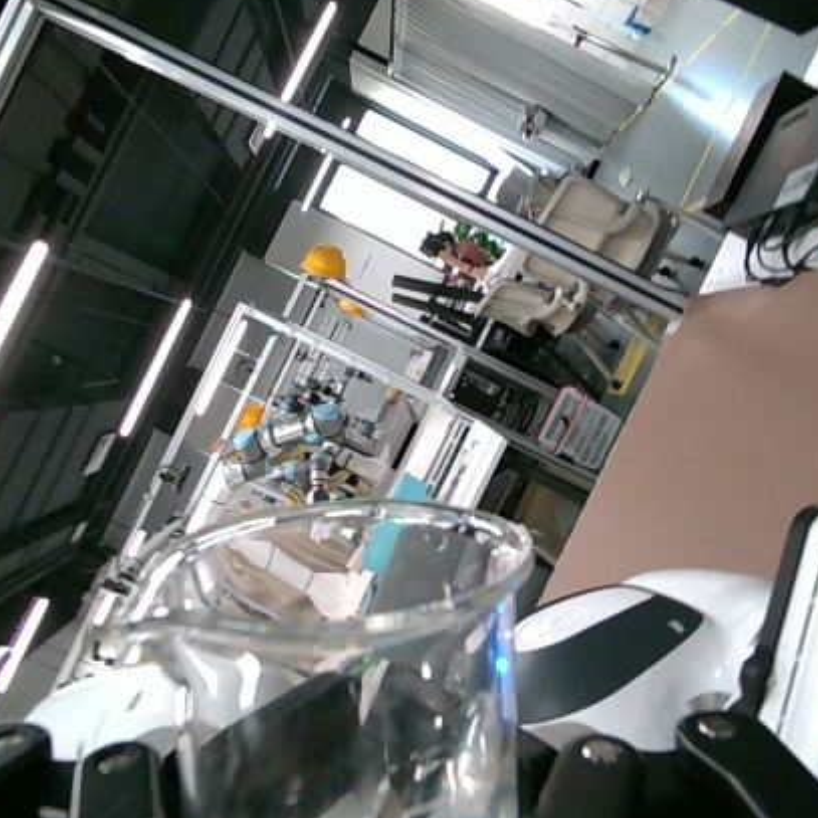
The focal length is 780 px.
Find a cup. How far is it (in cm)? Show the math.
Location: (330, 638)
Edge pixels: (179, 685), (513, 685)
Size in the image = 513 - 179 = 334 px
Real size: about 4.3 cm
Distance from the camera = focal length * real size / size in the image = 780 * 4.3 / 334 = 10.0 cm
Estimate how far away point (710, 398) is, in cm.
102.0
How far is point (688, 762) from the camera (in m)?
0.100
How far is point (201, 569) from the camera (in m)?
0.124
